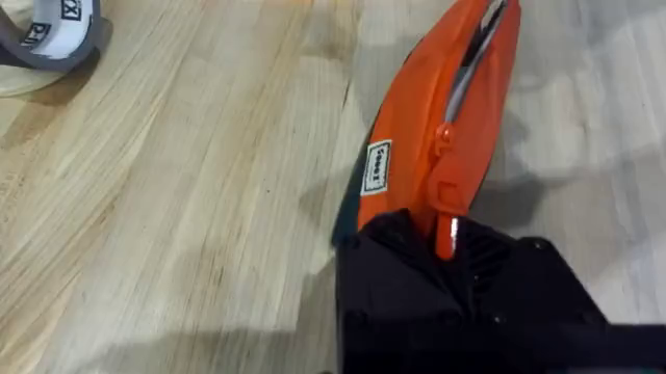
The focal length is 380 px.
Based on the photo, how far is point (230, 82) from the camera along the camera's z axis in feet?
1.007

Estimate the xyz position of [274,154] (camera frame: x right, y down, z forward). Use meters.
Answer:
(-0.042, -0.027, 0.283)

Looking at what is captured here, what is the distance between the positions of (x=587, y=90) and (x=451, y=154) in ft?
0.834

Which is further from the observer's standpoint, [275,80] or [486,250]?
[275,80]

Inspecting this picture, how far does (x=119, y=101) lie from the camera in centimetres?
28.7

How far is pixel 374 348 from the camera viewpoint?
0.113 meters

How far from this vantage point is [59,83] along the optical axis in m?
0.288

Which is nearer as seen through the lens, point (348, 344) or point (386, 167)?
point (348, 344)

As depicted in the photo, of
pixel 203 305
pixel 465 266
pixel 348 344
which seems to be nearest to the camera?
pixel 348 344

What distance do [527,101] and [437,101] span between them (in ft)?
0.636

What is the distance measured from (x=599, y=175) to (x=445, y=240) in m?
0.226

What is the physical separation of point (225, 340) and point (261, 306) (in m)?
0.028

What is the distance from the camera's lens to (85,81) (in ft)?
0.956

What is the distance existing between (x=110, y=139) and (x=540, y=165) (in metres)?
0.332

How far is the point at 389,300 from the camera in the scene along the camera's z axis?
5.11 inches

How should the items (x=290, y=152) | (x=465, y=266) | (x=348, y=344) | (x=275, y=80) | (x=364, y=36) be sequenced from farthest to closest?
(x=364, y=36)
(x=275, y=80)
(x=290, y=152)
(x=465, y=266)
(x=348, y=344)

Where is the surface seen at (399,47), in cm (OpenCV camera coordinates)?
(6.3, -13.1, 34.6)

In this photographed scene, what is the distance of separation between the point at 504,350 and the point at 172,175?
23.3 centimetres

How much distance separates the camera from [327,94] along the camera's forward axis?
0.313m

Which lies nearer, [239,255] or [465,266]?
[465,266]

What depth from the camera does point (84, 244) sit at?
0.786ft

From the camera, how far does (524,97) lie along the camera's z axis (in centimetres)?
33.9

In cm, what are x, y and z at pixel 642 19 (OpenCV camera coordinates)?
(33.7, -18.5, 40.9)
